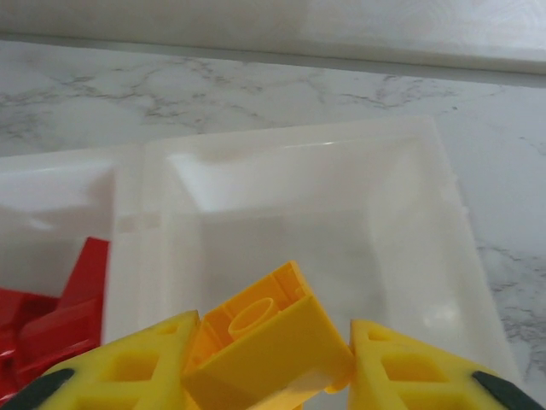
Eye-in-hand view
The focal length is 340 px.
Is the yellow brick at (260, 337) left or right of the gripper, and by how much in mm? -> Left by 3 mm
